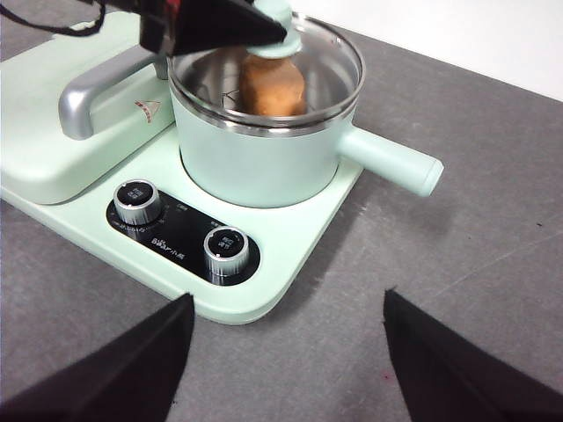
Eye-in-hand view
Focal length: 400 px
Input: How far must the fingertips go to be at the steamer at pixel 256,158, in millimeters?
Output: 189 mm
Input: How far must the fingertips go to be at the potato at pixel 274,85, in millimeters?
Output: 234 mm
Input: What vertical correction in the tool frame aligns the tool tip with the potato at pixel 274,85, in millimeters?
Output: up by 50 mm
